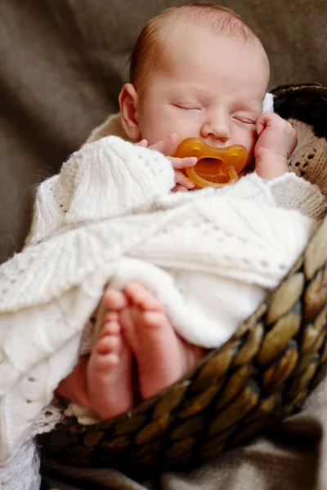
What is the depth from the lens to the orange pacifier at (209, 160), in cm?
61.3
